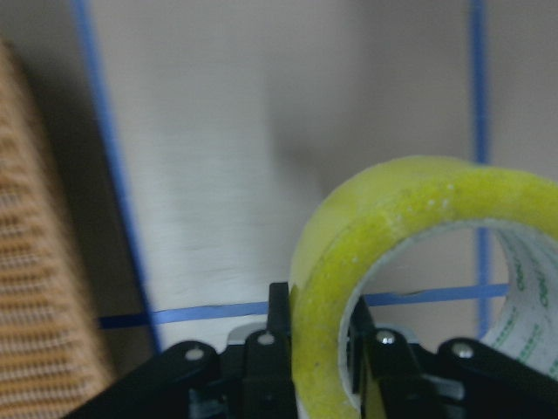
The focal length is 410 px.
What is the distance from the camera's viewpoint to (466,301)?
29.1cm

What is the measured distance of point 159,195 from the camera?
10.76 inches

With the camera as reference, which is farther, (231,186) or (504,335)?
(231,186)

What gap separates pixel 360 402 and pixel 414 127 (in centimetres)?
18.6

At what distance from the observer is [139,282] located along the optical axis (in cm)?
28.9

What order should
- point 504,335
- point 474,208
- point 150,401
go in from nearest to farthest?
point 150,401 → point 474,208 → point 504,335

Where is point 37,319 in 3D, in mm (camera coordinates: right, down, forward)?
(-171, 77, 279)

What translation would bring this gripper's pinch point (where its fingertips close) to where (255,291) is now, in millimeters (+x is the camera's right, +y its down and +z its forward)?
(-34, 20, 131)

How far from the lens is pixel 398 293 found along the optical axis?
0.951 feet

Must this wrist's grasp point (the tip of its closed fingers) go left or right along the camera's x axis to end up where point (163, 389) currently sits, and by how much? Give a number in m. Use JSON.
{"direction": "left", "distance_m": 0.039}

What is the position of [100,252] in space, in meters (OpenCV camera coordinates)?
(-0.129, 0.031, 0.283)

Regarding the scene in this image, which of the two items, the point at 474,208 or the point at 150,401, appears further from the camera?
the point at 474,208

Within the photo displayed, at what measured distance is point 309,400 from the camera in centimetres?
12.7

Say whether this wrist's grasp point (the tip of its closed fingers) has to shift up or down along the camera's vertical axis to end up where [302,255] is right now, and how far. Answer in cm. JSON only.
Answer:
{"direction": "up", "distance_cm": 2.1}

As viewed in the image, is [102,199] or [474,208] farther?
[102,199]

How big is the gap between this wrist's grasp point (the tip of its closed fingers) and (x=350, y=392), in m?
0.04

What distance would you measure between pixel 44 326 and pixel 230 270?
134 millimetres

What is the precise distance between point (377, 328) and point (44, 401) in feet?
0.93

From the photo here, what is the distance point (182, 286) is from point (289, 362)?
0.20 meters

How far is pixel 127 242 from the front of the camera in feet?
0.92

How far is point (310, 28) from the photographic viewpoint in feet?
0.81

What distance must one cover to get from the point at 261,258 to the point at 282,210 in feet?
0.12

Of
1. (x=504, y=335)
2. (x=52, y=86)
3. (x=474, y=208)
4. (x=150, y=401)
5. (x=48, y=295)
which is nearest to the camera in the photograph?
(x=150, y=401)

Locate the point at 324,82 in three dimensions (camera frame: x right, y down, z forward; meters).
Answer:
(0.024, -0.079, 0.255)

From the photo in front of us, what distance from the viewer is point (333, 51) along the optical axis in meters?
0.25

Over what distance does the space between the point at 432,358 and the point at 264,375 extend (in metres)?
0.05

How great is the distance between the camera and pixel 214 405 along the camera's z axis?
0.340ft
